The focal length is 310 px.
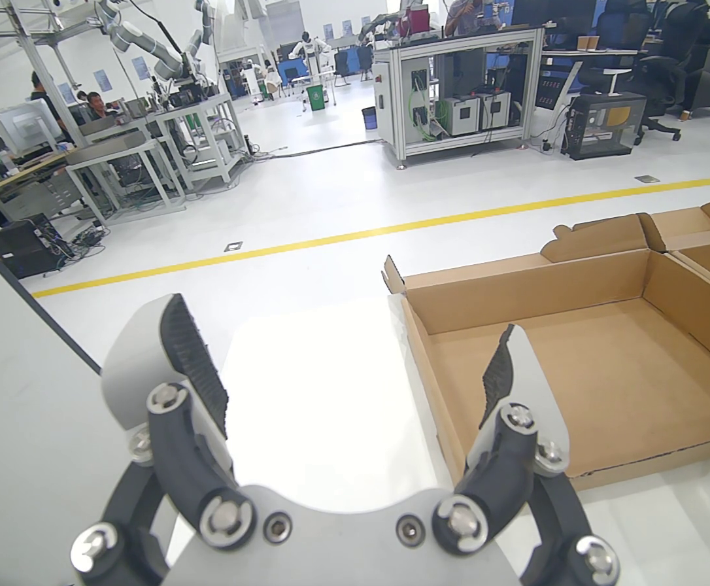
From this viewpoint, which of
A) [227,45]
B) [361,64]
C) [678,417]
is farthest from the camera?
[361,64]

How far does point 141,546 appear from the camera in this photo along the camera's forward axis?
2.41 inches

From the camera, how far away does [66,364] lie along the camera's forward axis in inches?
17.97

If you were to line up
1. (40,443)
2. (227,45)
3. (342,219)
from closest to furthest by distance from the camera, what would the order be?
(40,443)
(342,219)
(227,45)

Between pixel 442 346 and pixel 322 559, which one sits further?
pixel 442 346

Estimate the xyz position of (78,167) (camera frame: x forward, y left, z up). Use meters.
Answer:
(2.985, 2.802, 1.285)

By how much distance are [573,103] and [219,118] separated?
11.993 ft

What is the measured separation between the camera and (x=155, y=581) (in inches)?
2.22

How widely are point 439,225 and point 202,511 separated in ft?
7.076

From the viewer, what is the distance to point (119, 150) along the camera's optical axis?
2.994 m

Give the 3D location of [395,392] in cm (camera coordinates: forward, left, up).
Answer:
(35.0, -4.6, -11.3)

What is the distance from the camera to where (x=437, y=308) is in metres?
0.398

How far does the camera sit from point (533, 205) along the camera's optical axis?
209.4cm

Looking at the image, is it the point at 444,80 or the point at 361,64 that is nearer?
the point at 444,80

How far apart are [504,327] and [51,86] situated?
4674mm

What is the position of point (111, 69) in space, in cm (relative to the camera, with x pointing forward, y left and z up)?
(403.7, 331.8, 306.1)

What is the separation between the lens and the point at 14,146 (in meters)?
2.713

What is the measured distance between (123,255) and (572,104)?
153.09 inches

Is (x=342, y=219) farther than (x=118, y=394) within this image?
Yes

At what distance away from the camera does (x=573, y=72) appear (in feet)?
8.203

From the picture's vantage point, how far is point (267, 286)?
6.047 ft

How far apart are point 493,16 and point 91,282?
3.982 m

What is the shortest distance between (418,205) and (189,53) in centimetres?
320.2
